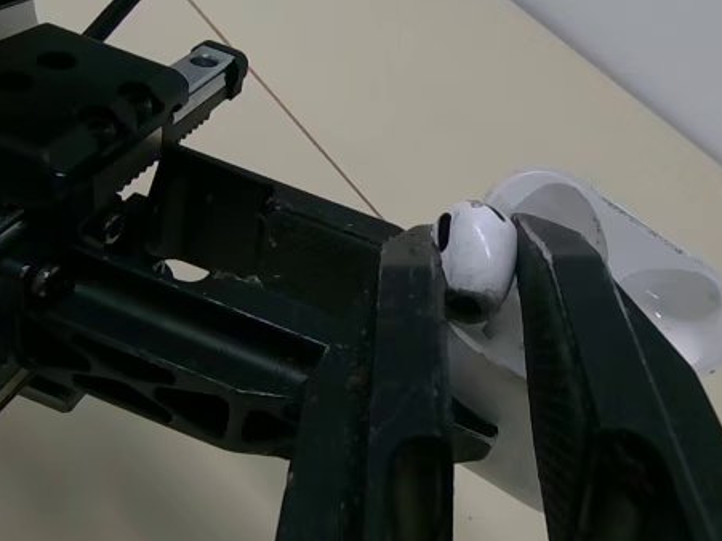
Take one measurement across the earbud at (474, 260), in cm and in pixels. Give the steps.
True span ≈ 1.8 cm
Edges: (474, 202), (474, 322)
Apparent span = 322 - 202 = 120 px
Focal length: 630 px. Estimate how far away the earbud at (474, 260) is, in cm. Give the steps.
Depth = focal length × true span / apparent span = 630 × 1.8 / 120 = 9.4 cm
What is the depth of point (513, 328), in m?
0.092
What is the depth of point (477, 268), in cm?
8.9
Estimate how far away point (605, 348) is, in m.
0.066
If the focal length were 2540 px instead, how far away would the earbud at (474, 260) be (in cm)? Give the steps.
Depth = focal length × true span / apparent span = 2540 × 1.8 / 120 = 38.1 cm
